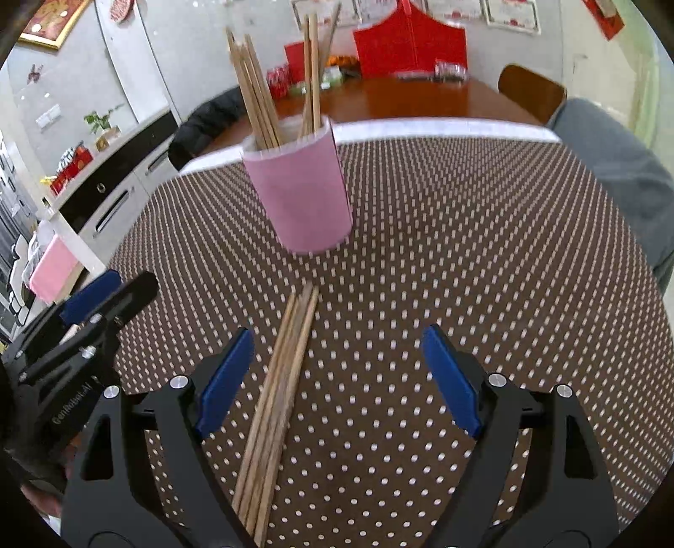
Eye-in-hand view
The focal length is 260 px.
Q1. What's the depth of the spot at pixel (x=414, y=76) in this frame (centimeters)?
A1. roughly 69.9 centimeters

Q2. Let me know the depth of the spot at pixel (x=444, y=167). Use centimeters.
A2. roughly 29.7 centimeters

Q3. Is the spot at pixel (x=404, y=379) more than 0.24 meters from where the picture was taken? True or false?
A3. false

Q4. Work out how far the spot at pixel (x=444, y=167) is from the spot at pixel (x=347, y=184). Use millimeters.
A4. roughly 127 millimeters

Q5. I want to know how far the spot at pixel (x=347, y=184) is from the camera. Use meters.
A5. roughly 0.310 meters

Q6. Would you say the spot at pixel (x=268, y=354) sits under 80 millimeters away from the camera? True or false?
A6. false

